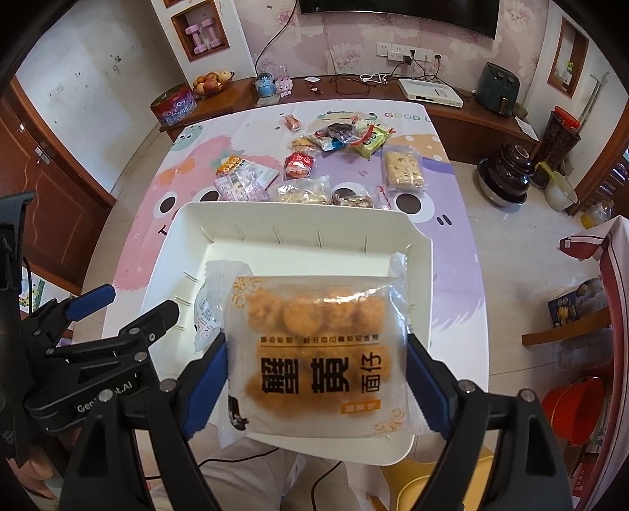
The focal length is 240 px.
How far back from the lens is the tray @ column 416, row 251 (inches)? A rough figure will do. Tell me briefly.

Approximately 10 inches.

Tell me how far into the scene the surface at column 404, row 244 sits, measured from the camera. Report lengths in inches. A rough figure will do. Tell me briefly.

11 inches or so.

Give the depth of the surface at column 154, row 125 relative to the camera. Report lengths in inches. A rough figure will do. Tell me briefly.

It's about 70 inches away.

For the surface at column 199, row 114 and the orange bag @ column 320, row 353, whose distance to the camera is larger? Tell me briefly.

I'd go with the surface at column 199, row 114.

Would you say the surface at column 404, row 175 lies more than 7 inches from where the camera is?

yes

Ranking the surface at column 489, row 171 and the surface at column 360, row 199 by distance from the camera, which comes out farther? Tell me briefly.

The surface at column 489, row 171 lies farther out.

